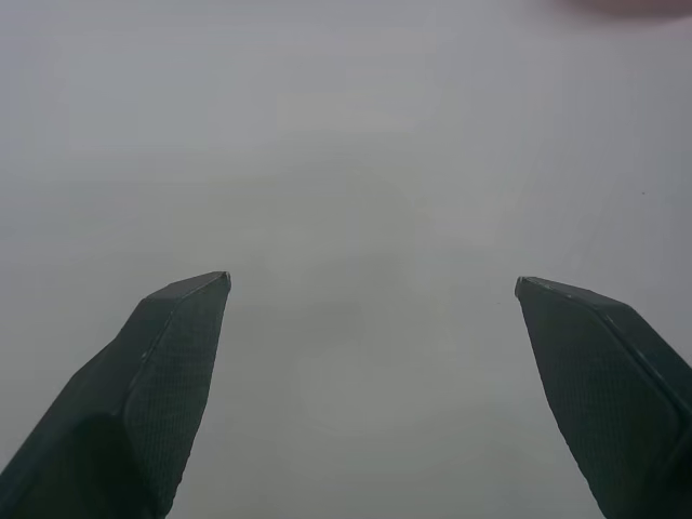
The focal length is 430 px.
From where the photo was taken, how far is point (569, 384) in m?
0.078

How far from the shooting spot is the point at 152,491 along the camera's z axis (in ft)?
0.203

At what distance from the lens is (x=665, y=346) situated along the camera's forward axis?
6.3 centimetres

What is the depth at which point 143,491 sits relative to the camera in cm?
6.0

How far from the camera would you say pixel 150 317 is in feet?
0.226

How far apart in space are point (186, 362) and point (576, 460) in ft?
0.231

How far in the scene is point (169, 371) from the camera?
68 mm

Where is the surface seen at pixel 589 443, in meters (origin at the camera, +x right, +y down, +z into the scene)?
(0.041, 0.031, 0.072)

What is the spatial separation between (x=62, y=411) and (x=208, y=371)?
1.26 inches

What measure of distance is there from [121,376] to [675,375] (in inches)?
3.02

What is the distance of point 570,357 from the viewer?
7.8 centimetres

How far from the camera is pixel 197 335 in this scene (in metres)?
0.080

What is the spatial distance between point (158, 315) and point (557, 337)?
7.3 cm

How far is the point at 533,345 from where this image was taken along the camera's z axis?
3.67 inches

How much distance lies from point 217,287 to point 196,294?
0.044ft

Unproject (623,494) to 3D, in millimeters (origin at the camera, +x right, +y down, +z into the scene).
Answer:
(42, 35, 63)

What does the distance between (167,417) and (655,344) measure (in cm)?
7.6

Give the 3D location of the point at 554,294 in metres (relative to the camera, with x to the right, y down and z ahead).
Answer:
(0.041, 0.007, 0.084)
